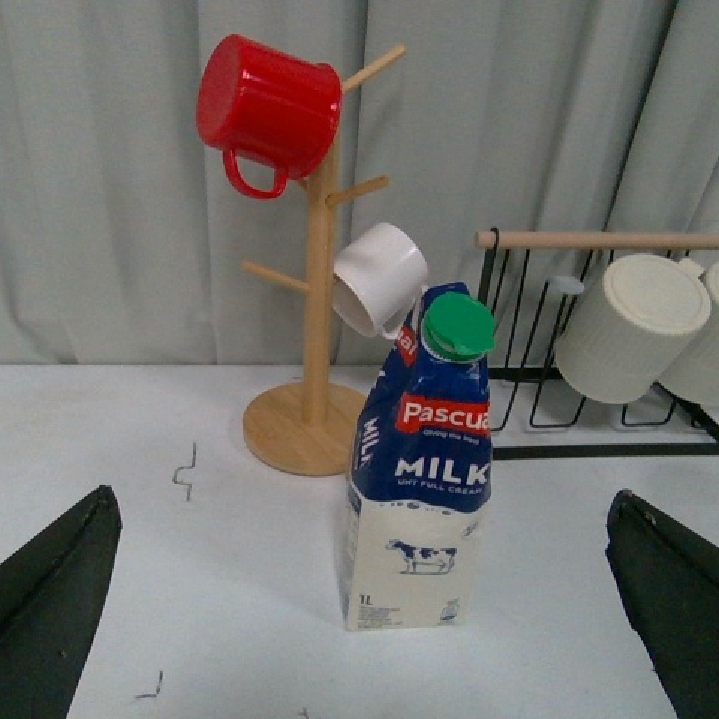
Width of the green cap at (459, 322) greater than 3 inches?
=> Nope.
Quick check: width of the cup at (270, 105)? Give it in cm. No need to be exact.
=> Roughly 9 centimeters.
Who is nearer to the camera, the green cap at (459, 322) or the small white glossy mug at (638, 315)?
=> The closer one is the green cap.
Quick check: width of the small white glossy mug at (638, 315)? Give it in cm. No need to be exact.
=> roughly 8 centimeters
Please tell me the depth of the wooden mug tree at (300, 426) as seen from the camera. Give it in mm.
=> The camera is 523 millimeters from the wooden mug tree at (300, 426).
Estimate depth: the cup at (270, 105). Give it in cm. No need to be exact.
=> 35 centimeters from the camera.
